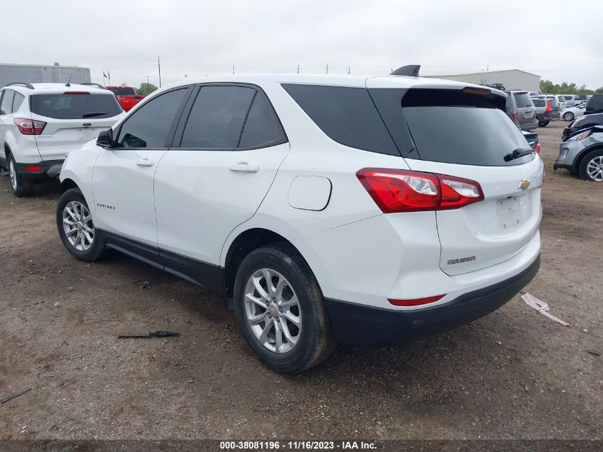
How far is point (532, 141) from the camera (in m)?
6.523
